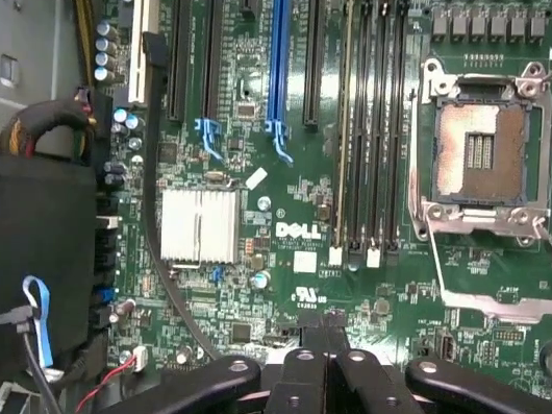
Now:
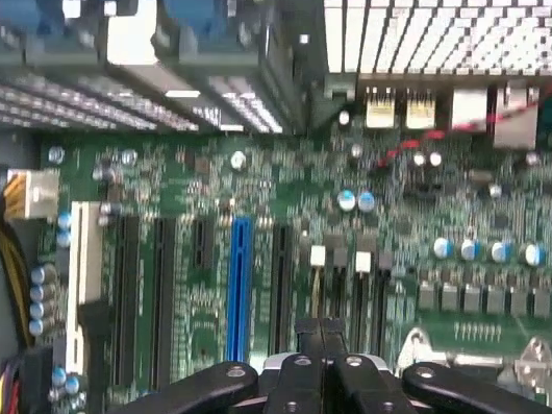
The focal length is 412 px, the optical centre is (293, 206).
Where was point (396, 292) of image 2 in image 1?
[414, 30]
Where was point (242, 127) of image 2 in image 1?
out of view
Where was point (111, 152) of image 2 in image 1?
out of view
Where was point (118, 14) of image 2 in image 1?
out of view
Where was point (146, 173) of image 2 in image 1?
out of view
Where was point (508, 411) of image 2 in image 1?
on the gripper
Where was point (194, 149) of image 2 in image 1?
out of view
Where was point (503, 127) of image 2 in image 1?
out of view
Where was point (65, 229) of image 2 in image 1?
out of view
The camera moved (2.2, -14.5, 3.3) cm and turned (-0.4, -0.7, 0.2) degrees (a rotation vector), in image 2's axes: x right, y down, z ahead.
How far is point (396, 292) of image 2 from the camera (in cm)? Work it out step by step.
Match in image 1: (414, 30)
Lens distortion: small
With the camera's turn undone = (414, 30) rotated by (0.4, 0.7, -0.2) degrees = (419, 26)
Parallax in y = 26 - 292 = -266 px
Pixels from centre = 26 - 206 = -180 px
Depth = (focal length * move down - pixels from centre * move ahead) / parallax = (412 * (-14.5) - (-180) * 3.3) / (-266) = (-5974 - (-594)) / (-266) = -5380 / (-266) = 20.2 cm
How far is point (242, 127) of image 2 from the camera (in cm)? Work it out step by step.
Match in image 1: out of view, so can't triangulate
Depth: about 18.9 cm
